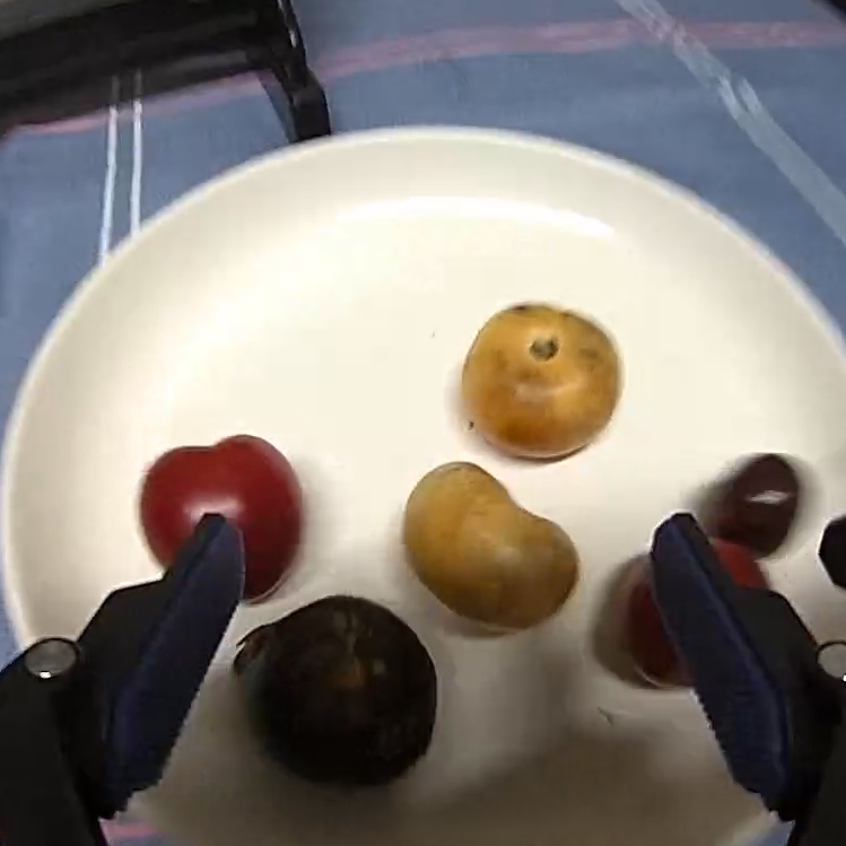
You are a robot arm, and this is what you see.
Which direction, as seen by the camera, would carry the tan round fruit near (541, 374) away from the big red fruit near (246, 481) rather than toward it: left or right?

Right.

To push the tan round fruit near (541, 374) away from the big red fruit near (246, 481), should I put my hand on the right or left side of the tan round fruit near (541, 374), as seen from the camera?

Left.

